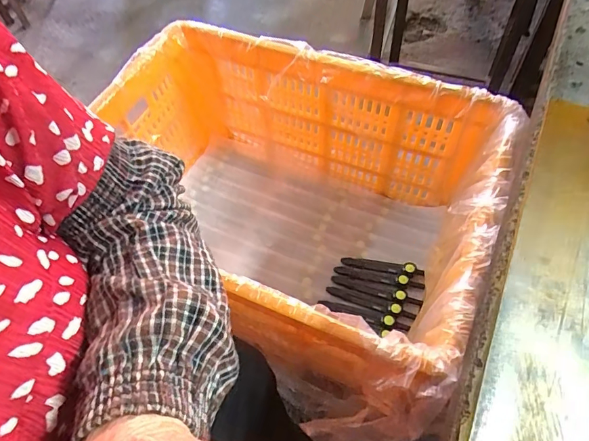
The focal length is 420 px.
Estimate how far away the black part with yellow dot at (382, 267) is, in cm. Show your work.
Edges: (342, 263), (421, 269)
Actual span ≈ 11.7 cm
Apparent span = √((421 - 342)² + (269 - 263)²) = 79 px
Depth = focal length · actual span / apparent span = 420 · 11.7 / 79 = 62.2 cm
